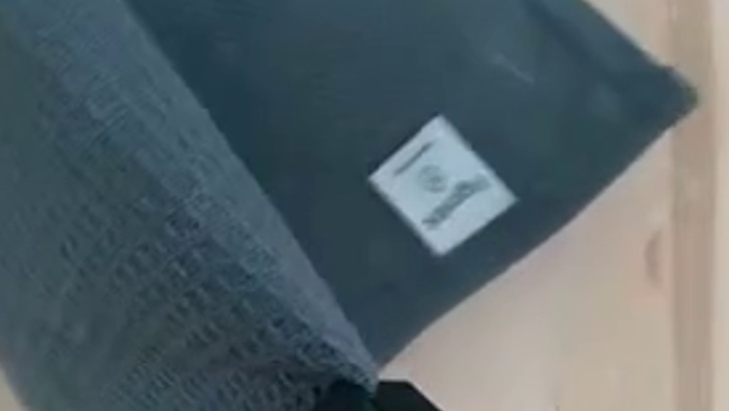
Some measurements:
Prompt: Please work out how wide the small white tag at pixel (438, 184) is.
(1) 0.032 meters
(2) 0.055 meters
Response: 1

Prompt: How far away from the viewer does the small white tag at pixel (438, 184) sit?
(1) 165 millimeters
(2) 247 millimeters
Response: 2

